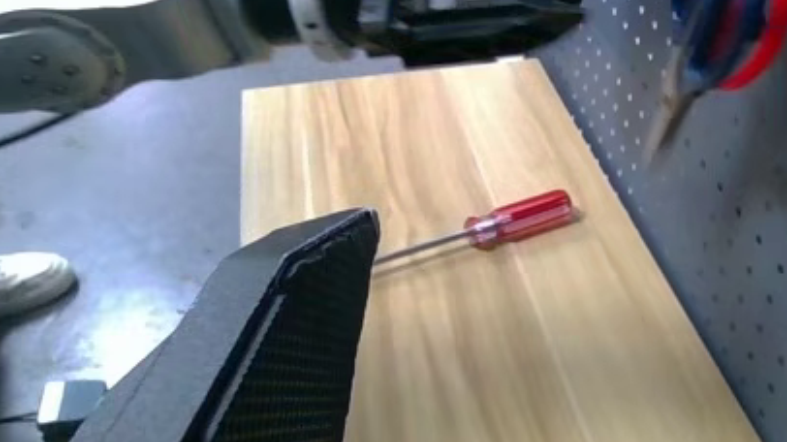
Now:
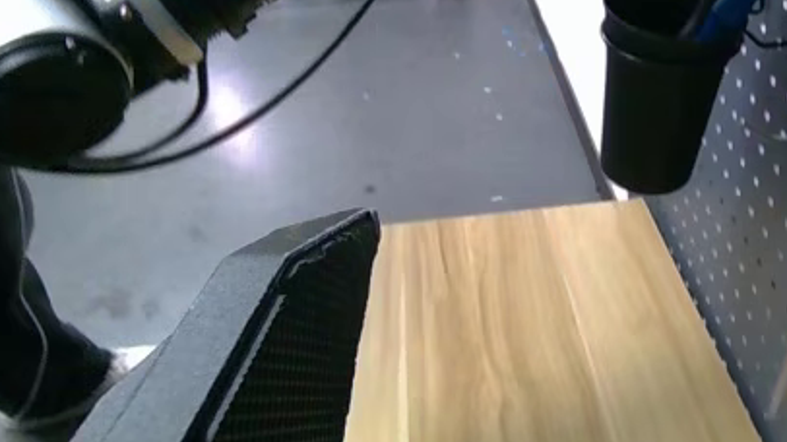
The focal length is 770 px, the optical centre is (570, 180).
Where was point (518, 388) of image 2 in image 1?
[423, 218]
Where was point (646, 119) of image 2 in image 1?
out of view
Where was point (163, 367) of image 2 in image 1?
on the gripper
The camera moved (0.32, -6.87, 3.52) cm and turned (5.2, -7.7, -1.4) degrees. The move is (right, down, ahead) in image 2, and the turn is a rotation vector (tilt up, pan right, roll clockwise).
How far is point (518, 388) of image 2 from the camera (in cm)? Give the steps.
Match in image 1: (423, 218)
Lens distortion: small
Without the rotation = (423, 218) rotated by (-5.2, 7.7, 1.4) degrees = (526, 285)
Disparity in y = 285 − 388 = -103 px
Pixels from centre = 285 − 180 = 105 px
Depth = (focal length × move down − pixels from centre × move ahead) ÷ disparity = (770 × (-6.87) − 105 × 3.52) ÷ (-103) = (-5289.9 − 369.6) ÷ (-103) = -5659.5 ÷ (-103) = 54.9 cm
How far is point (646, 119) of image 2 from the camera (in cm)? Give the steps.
Match in image 1: out of view, so can't triangulate
Estimated depth ≈ 44.0 cm
